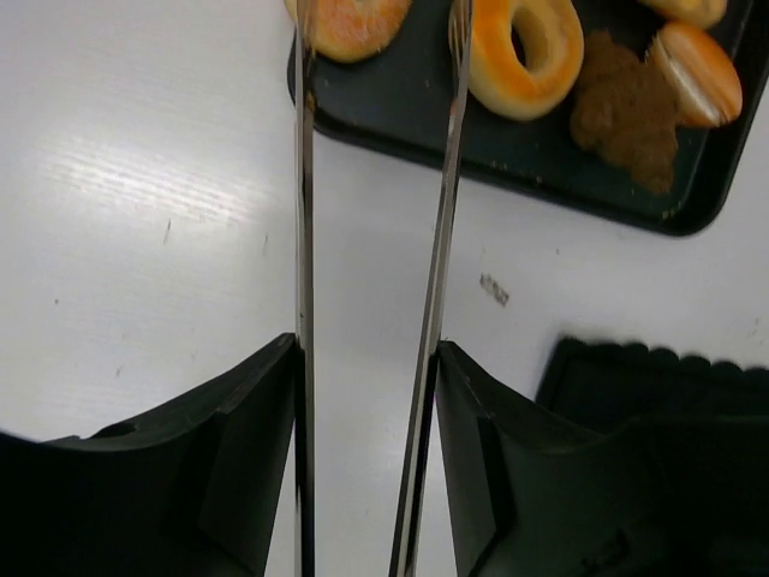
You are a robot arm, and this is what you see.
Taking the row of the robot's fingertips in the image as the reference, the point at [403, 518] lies below it.
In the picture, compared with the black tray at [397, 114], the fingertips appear lower.
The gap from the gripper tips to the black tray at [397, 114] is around 0.22 metres.
